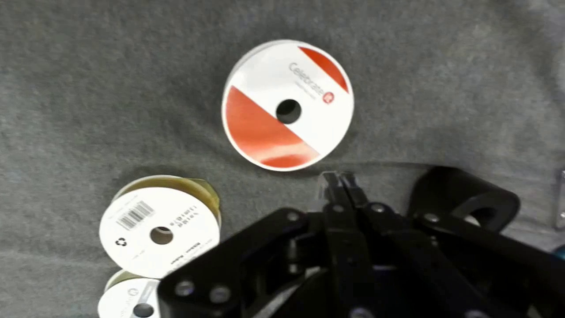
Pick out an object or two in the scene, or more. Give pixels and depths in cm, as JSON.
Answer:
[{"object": "white rolls", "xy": [141, 240], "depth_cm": 28.3}, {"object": "desk", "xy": [88, 88], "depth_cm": 24.4}, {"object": "red roll", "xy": [288, 92], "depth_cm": 23.7}]

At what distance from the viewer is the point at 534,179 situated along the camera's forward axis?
1.105 feet

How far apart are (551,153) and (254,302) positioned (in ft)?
1.190

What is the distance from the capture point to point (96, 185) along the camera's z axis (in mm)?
277

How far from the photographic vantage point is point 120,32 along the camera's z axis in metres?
0.231

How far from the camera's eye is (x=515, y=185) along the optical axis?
337 millimetres

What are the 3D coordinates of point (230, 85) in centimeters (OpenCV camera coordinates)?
(-3.7, -5.3, 23.0)

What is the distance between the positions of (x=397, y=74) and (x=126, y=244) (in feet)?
0.899

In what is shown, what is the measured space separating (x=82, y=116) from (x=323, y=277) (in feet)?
0.789

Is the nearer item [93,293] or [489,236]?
[489,236]

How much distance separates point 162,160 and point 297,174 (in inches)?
4.67

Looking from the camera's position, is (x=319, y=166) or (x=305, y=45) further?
(x=319, y=166)

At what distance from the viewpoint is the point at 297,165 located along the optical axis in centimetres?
26.2

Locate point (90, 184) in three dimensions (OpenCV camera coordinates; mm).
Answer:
(-163, 20, 276)

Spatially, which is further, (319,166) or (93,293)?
(93,293)

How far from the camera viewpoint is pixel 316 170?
30.0 centimetres

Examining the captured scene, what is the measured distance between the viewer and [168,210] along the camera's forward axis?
272 mm

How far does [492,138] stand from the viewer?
0.309 metres
